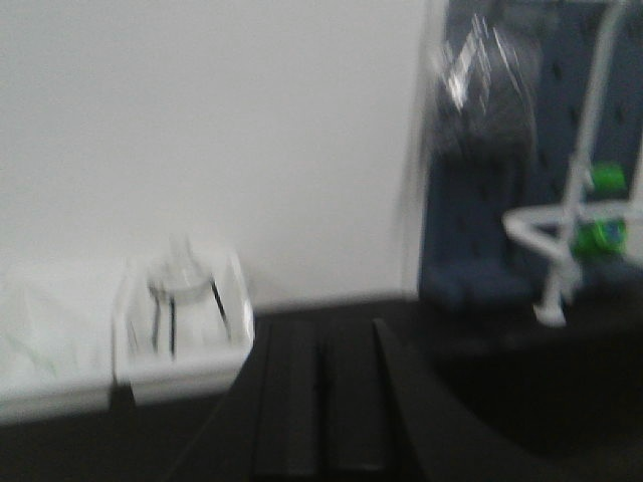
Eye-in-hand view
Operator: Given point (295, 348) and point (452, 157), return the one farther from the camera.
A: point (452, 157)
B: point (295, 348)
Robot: A: point (452, 157)
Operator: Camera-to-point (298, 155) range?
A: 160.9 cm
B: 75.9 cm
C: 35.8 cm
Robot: B: 75.9 cm
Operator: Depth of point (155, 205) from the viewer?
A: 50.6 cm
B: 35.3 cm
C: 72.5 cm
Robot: C: 72.5 cm
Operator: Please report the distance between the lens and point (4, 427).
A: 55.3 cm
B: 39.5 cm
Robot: A: 55.3 cm
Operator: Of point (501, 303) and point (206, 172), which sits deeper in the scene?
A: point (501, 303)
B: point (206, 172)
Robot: A: point (501, 303)
